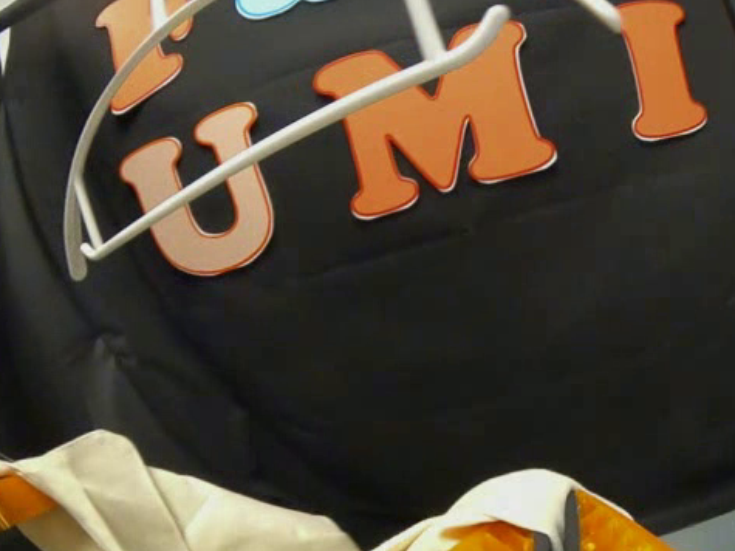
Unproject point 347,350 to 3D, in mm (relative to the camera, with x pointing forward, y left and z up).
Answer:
(963, 44, -164)

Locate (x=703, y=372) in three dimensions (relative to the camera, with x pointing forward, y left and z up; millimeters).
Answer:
(870, -714, -253)

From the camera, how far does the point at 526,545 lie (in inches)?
4.01

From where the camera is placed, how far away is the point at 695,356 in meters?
0.86

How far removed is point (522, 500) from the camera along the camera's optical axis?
0.389 ft

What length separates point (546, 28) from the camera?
73.6 cm

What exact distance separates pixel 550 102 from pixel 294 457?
1.04 metres

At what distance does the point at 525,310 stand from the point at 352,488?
2.172ft

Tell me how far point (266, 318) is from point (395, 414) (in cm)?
34.2

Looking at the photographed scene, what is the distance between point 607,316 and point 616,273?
102 mm

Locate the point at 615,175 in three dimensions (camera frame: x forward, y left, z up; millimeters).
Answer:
(791, -439, 211)

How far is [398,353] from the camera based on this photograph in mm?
948

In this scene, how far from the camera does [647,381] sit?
0.89 metres

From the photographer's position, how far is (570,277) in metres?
0.85

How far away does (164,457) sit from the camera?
3.218 feet

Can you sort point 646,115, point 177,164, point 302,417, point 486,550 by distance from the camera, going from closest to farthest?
point 486,550 → point 646,115 → point 177,164 → point 302,417

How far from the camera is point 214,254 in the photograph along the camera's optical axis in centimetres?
93.8

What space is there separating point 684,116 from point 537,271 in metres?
0.45

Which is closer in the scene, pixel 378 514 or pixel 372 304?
pixel 372 304

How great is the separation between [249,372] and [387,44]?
769mm

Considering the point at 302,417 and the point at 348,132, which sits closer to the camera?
the point at 348,132

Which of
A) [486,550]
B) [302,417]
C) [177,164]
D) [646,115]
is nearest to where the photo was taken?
[486,550]

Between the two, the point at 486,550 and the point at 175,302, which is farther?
the point at 175,302
